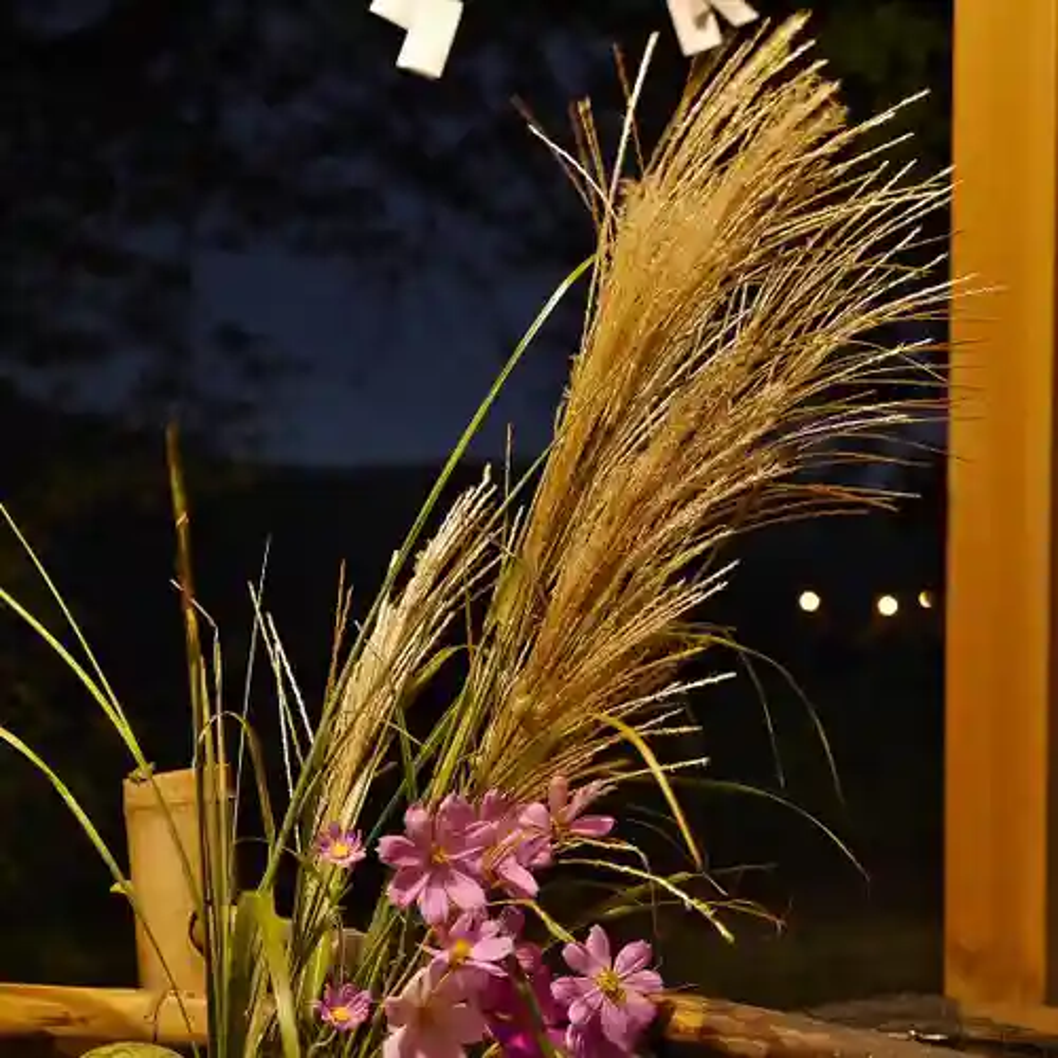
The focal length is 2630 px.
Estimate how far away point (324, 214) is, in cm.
217.1
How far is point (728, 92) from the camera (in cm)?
146.4
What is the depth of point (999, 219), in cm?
195.0
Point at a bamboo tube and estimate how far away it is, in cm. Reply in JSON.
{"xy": [166, 879], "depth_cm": 173.0}
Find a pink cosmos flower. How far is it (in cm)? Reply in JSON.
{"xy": [436, 860], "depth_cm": 138.3}
